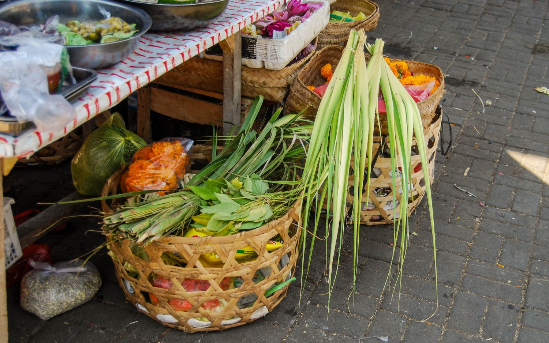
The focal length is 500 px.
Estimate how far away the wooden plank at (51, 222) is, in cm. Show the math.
Edges: (18, 238), (85, 196)
Physical size ~ 34.5 cm
Size in pixels = sqrt((85 - 18)**2 + (238 - 196)**2) = 79 px
Depth = focal length * physical size / size in pixels = 500 * 34.5 / 79 = 218.4 cm
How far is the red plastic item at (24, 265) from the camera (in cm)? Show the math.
Edges: (6, 274), (49, 248)
Physical size ~ 22.8 cm
Size in pixels = sqrt((49 - 6)**2 + (274 - 248)**2) = 50 px
Depth = focal length * physical size / size in pixels = 500 * 22.8 / 50 = 228.0 cm
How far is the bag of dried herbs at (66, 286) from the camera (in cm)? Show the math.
Edges: (20, 286), (100, 286)
Physical size ~ 33.6 cm
Size in pixels = 100 - 20 = 80 px
Depth = focal length * physical size / size in pixels = 500 * 33.6 / 80 = 210.0 cm
